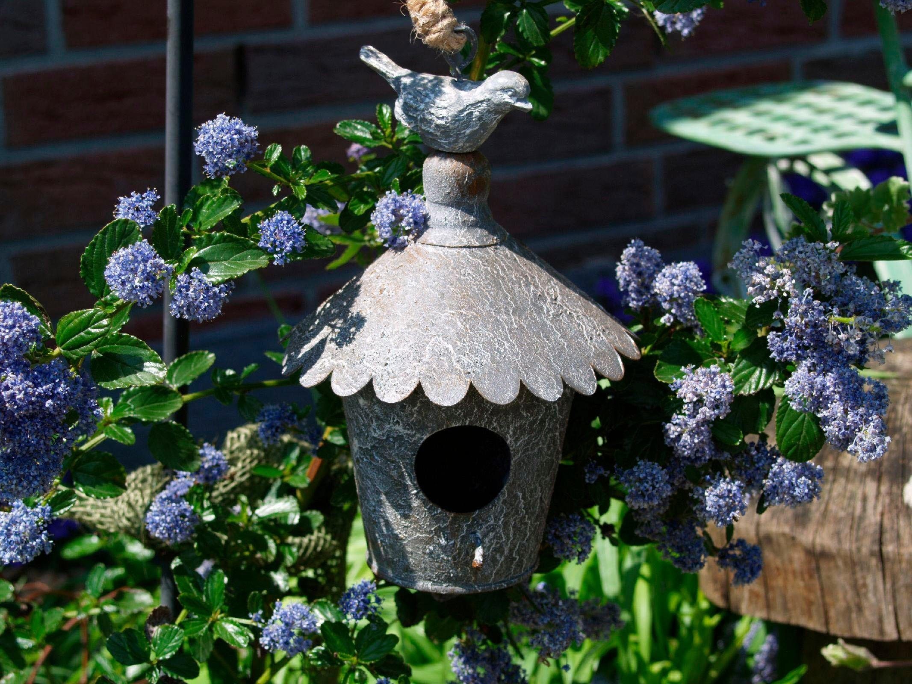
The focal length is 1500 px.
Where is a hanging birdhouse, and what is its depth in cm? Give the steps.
Pixel: (455, 362)
Endpoints: (455, 81), (455, 592)
Span in pixels = 592 - 81 = 511 px
Real span ≈ 23.3 cm
Depth = focal length · real span / span in pixels = 1500 · 23.3 / 511 = 68.4 cm
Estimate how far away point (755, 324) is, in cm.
67.6
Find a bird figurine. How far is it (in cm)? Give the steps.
Pixel: (450, 102)
Endpoints: (361, 60), (531, 110)
Span in pixels = √((531 - 361)² + (110 - 60)²) = 177 px
Real span ≈ 8.0 cm
Depth = focal length · real span / span in pixels = 1500 · 8.0 / 177 = 67.8 cm
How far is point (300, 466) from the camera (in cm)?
81.1
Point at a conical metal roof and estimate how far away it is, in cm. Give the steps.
Pixel: (458, 311)
Endpoints: (292, 333), (615, 319)
Span in pixels = √((615 - 292)² + (333 - 319)²) = 323 px
Real span ≈ 14.5 cm
Depth = focal length · real span / span in pixels = 1500 · 14.5 / 323 = 67.3 cm
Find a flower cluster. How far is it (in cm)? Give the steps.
Pixel: (562, 620)
Endpoints: (510, 617), (622, 623)
Span in pixels = √((622 - 510)² + (623 - 617)²) = 112 px
Real span ≈ 5.8 cm
Depth = focal length · real span / span in pixels = 1500 · 5.8 / 112 = 77.7 cm
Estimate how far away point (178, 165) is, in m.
0.75
